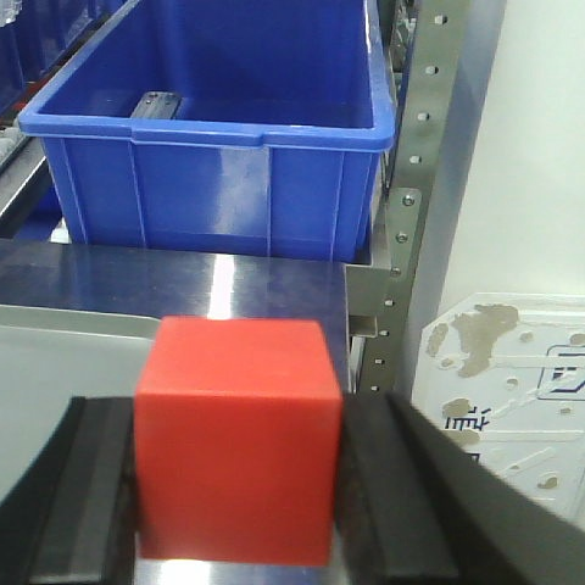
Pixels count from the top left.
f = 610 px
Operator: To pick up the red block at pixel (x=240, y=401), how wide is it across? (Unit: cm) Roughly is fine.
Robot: 3 cm.
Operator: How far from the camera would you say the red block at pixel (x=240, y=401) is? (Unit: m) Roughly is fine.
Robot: 0.10 m.
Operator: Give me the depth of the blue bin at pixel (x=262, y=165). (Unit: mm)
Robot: 558 mm.
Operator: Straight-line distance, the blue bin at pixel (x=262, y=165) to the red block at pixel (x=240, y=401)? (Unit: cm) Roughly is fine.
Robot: 48 cm.
